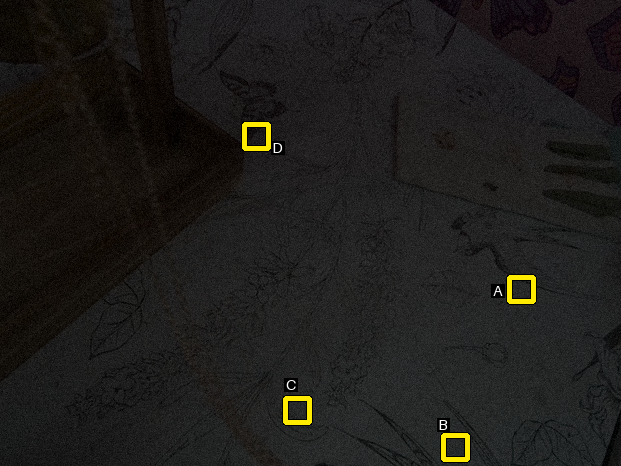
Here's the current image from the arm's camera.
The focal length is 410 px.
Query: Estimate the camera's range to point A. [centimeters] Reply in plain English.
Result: 34.5 centimetres.
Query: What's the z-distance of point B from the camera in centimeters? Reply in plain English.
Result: Approximately 26.4 centimetres.
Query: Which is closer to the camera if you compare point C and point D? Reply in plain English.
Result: Point C, by the look of it.
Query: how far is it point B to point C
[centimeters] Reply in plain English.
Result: Estimated: 11.0 centimetres.
